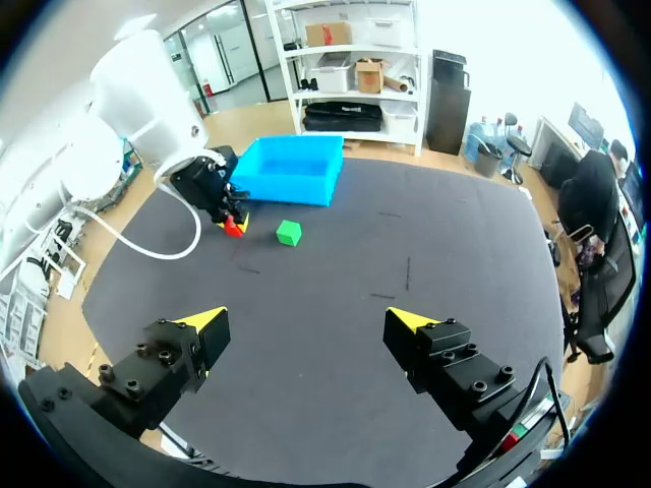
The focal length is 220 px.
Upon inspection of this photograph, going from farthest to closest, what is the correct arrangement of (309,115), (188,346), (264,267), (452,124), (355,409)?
(309,115) > (452,124) > (264,267) > (355,409) > (188,346)

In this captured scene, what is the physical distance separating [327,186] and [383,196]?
12.5 cm

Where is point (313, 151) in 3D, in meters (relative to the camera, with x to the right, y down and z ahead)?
(-0.001, -0.207, 0.496)

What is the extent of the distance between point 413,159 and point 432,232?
5.052 feet

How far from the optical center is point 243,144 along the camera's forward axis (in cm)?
222.3

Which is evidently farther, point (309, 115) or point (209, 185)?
point (309, 115)

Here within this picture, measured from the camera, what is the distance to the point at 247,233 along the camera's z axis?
0.413 m

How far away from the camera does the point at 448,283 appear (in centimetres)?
28.5

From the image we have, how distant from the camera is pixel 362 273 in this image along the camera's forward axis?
32.3 cm

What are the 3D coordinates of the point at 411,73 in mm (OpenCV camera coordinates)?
(857, -1444, 1346)

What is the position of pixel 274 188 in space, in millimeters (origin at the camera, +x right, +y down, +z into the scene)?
(-80, -97, 417)

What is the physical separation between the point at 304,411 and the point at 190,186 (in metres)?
0.343

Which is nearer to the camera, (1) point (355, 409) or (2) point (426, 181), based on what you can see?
(1) point (355, 409)

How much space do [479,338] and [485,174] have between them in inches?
72.58

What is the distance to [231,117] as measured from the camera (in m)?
3.057

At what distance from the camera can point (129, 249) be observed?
0.442 metres

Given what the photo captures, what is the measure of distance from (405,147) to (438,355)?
2018 mm

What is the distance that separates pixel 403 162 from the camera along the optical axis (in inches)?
62.53

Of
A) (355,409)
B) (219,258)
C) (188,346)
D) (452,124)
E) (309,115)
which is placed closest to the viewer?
(188,346)

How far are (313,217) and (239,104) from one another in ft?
13.317

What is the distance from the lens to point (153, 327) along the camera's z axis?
6.4 cm

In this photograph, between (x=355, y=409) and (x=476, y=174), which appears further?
(x=476, y=174)

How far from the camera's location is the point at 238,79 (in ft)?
9.747
